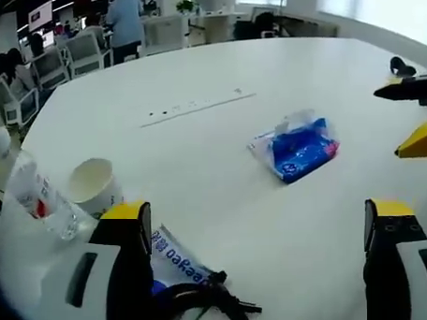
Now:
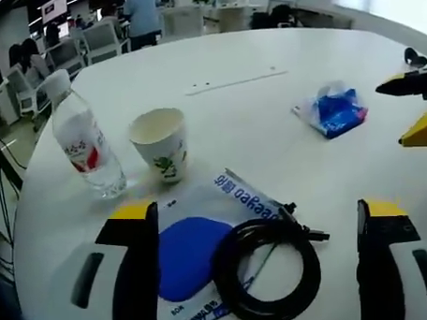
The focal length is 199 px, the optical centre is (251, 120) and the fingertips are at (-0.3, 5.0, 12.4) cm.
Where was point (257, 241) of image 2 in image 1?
[187, 303]
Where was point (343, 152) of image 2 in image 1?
[302, 196]
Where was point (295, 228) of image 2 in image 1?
[226, 297]
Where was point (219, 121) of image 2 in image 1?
[168, 160]
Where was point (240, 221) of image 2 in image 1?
[172, 282]
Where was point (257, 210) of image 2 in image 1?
[189, 273]
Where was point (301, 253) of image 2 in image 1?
out of view
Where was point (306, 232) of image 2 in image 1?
[236, 303]
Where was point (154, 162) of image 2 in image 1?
[91, 215]
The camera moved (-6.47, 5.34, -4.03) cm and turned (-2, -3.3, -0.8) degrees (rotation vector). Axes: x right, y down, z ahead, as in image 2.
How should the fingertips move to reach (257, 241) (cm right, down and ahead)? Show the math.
Match in image 1: (187, 303)
Lens distortion: too large to triangulate
Depth by eye ≈ 17.6 cm
Right of the camera ≈ 0.5 cm
Down from the camera ≈ 12.4 cm
From the fingertips = (right, down, depth) - fingertips = (0.5, 12.4, 17.6) - (-0.3, 5.0, 12.4) = (0.8, 7.4, 5.2) cm
If I closed now, would that point be between the fingertips? no
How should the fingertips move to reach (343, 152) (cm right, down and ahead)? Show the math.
Match in image 1: (302, 196)
Lens distortion: too large to triangulate
Depth by eye ≈ 29.5 cm
Right of the camera ≈ 14.8 cm
Down from the camera ≈ 5.1 cm
From the fingertips = (right, down, depth) - fingertips = (14.8, 5.1, 29.5) - (-0.3, 5.0, 12.4) = (15.1, 0.1, 17.1) cm
If I closed now, would that point be between the fingertips? no
